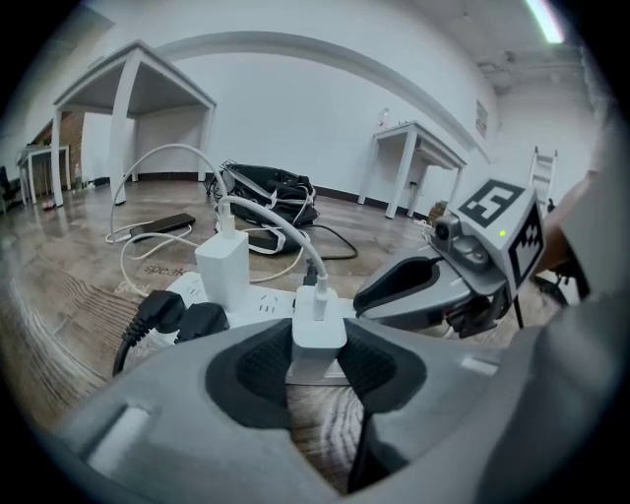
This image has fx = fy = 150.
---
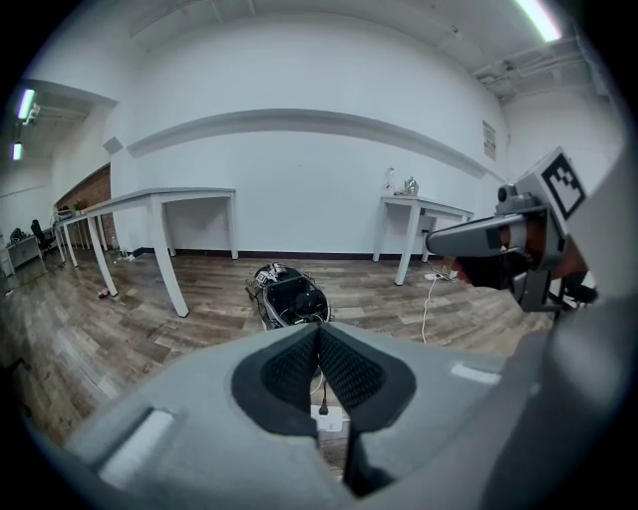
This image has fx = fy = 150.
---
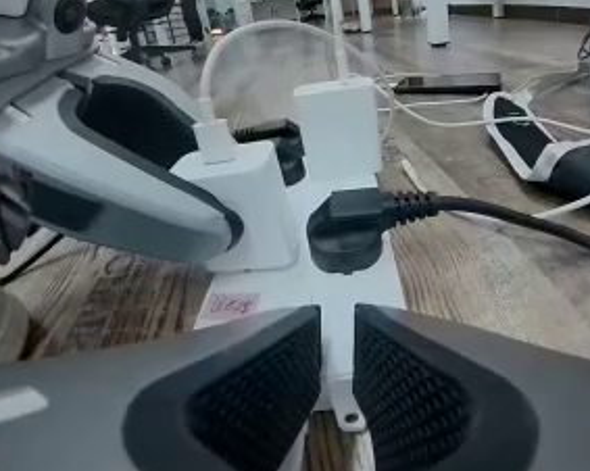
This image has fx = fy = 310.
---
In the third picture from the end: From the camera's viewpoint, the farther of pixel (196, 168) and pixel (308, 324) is pixel (196, 168).
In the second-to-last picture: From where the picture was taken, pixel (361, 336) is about 8.5 centimetres away.
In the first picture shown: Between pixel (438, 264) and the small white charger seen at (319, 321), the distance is 13.1 centimetres.
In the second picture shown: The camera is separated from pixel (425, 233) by 171.1 centimetres.
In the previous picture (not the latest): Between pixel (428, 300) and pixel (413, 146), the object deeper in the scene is pixel (413, 146).
